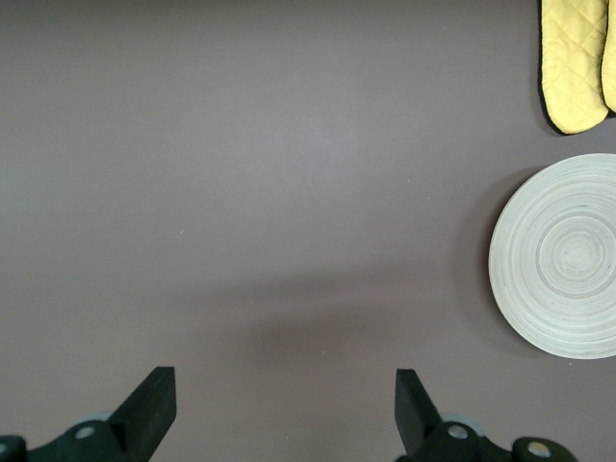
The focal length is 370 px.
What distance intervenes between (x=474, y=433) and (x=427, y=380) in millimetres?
522

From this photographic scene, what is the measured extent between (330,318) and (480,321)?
0.231 meters

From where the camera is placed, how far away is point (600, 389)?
22.82 inches

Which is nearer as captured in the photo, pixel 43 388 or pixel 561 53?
pixel 561 53

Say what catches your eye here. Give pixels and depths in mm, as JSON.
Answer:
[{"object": "oven mitts", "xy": [576, 62], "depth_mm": 522}, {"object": "plate", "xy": [558, 255], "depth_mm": 548}]

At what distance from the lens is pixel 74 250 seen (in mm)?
556

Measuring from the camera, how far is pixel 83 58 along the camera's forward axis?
1.745 feet

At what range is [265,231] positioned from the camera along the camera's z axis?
1.817 ft

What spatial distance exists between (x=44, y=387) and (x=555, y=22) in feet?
3.050

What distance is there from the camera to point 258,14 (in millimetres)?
528

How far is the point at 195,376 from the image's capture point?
57.4 centimetres

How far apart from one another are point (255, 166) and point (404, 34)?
28.6 centimetres

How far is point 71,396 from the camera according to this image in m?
0.575

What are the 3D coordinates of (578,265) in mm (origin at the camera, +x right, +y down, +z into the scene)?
(398, 45, 550)

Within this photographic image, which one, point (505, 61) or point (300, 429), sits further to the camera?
point (300, 429)

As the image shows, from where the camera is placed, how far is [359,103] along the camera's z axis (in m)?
0.538

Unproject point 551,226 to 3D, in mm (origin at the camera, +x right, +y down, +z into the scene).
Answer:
(351, -13, 541)
